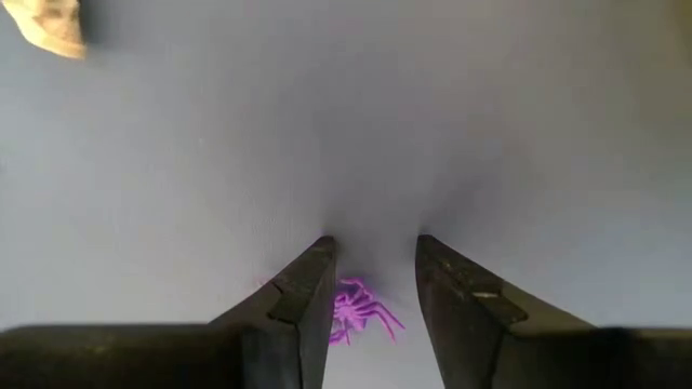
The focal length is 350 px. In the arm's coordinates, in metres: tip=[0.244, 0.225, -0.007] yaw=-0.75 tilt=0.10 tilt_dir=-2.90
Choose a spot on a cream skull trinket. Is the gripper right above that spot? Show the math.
Cream skull trinket: at (49, 27)
Spot straight below the gripper: (377, 254)
Offset right in the picture: about -0.075 m
Offset up in the picture: about 0.064 m
Picture right, in the arm's axes = (cos(yaw), sin(yaw)) = (cos(-0.75), sin(-0.75)) = (0.732, -0.682)
Picture up, in the arm's axes = (-sin(yaw), cos(yaw)) = (0.682, 0.732)
Move = offset right * picture right + offset up * picture up = -0.075 * (0.732, -0.682) + 0.064 * (0.682, 0.732) = (-0.011, 0.098) m
New position = tip + move = (0.244, 0.225) + (-0.011, 0.098) = (0.233, 0.323) m
Length of the move = sqrt((-0.011)^2 + 0.098^2) = 0.099 m
Lined up (within 0.02 m)? 0.099 >= 0.02, so no
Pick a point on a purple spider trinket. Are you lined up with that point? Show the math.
Purple spider trinket: at (357, 309)
Spot straight below the gripper: (377, 254)
Offset right in the picture: about -0.006 m
Offset up in the picture: about -0.015 m
Picture right, in the arm's axes = (cos(yaw), sin(yaw)) = (cos(-0.75), sin(-0.75)) = (0.732, -0.682)
Picture up, in the arm's axes = (-sin(yaw), cos(yaw)) = (0.682, 0.732)
Move = offset right * picture right + offset up * picture up = -0.006 * (0.732, -0.682) + (-0.015) * (0.682, 0.732) = (-0.015, -0.007) m
New position = tip + move = (0.244, 0.225) + (-0.015, -0.007) = (0.229, 0.218) m
Length of the move = sqrt((-0.015)^2 + (-0.007)^2) = 0.017 m
Lined up (within 0.02 m)? 0.017 < 0.02, so yes
